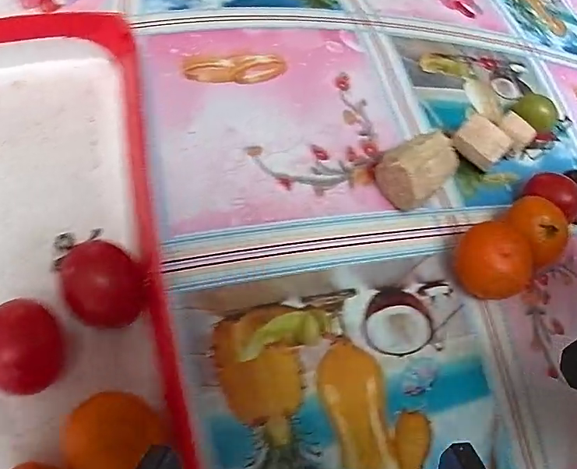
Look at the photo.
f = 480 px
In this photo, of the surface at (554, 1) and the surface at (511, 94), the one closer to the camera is the surface at (511, 94).
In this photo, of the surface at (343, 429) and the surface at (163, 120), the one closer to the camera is the surface at (343, 429).
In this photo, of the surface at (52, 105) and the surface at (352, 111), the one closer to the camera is the surface at (52, 105).
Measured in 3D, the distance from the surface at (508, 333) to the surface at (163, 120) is 0.191 meters.
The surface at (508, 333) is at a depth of 0.207 meters.
